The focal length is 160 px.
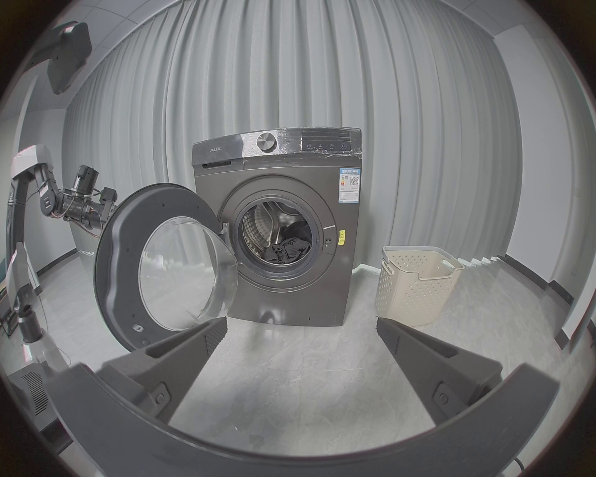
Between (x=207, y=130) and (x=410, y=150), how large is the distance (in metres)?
1.36

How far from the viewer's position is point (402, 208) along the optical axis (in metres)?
1.02

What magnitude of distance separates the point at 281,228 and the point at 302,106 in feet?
2.47

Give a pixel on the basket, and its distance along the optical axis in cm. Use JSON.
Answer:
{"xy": [415, 283], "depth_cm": 56.4}

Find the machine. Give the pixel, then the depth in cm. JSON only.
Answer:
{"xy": [279, 168], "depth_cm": 47.9}

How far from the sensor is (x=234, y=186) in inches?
20.24

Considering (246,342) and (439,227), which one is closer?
(246,342)

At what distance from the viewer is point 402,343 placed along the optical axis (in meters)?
0.07

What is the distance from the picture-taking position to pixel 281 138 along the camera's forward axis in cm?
44.4

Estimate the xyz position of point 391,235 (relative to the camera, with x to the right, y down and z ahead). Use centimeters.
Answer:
(70.0, -2.3, 109.9)

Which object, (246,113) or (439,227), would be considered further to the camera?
(439,227)

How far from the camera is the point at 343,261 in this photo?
0.58m

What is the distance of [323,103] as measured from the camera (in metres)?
0.79

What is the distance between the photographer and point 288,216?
2.711ft

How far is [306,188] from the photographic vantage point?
501 millimetres

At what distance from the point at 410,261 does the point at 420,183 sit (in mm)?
594

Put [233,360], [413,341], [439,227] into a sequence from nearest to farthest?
[413,341]
[233,360]
[439,227]

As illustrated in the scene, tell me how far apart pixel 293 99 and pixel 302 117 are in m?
0.13

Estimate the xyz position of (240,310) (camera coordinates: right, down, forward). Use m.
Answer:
(-0.282, 0.353, 0.728)
